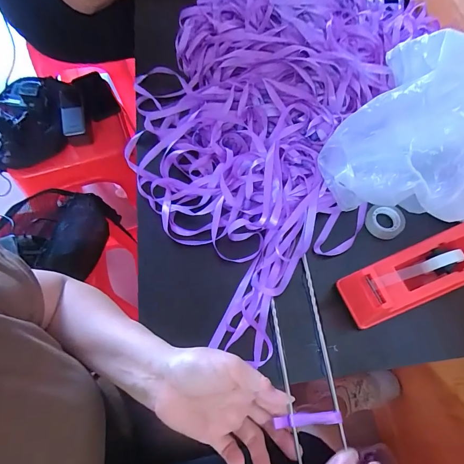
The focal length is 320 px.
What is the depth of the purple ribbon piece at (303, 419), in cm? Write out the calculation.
Edges: (273, 423), (341, 416)
Actual size ≈ 6.9 cm
Size in the image = √((341 − 273)² + (423 − 416)²) = 68 px
Depth = focal length × actual size / size in the image = 320 × 6.9 / 68 = 32.5 cm
